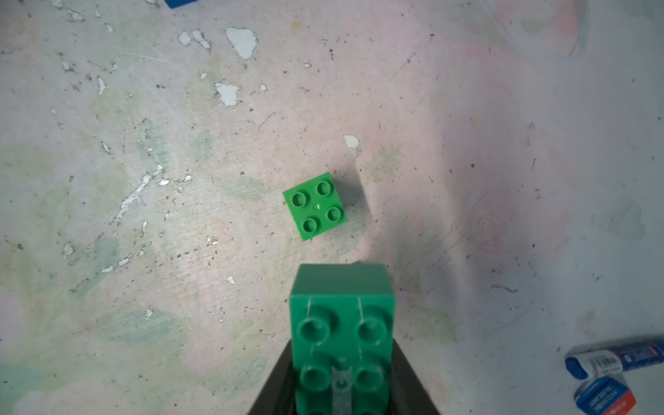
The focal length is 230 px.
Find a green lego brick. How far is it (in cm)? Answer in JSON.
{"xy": [312, 199], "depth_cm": 14.3}
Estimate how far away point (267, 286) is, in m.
0.19
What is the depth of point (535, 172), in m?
0.21
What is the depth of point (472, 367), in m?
0.22
